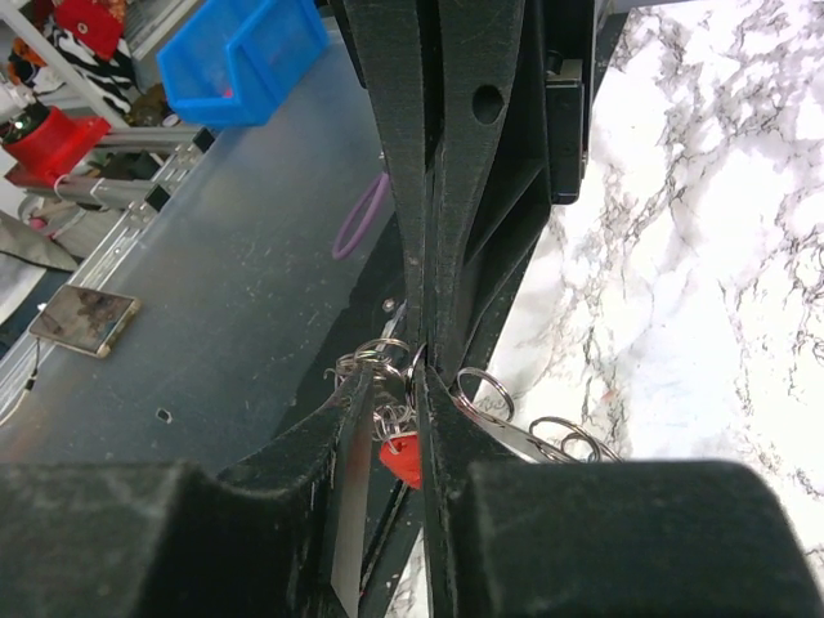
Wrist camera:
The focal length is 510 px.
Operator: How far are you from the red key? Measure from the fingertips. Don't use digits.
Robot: Four centimetres.
